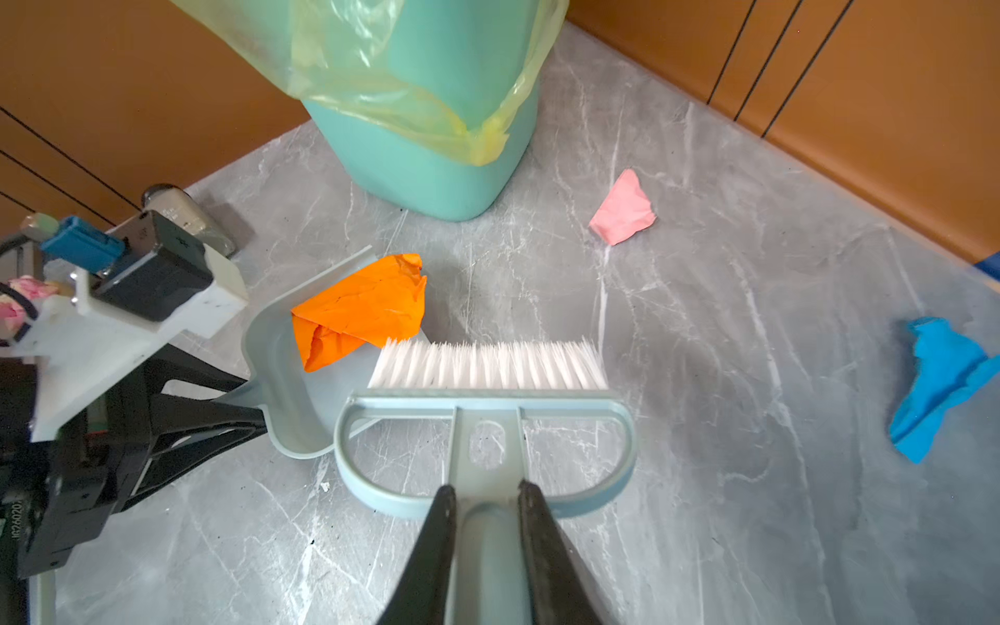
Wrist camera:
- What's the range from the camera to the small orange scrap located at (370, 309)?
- Estimated at 24.7 centimeters.
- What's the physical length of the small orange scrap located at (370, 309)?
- My estimate is 9.7 centimeters.
